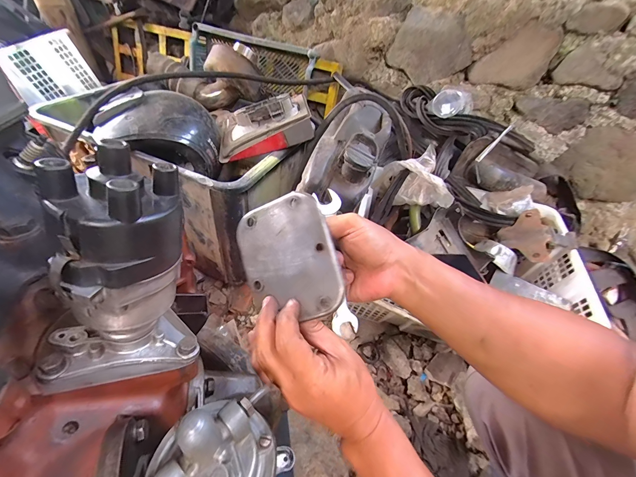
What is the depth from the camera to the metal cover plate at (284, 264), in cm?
26.8
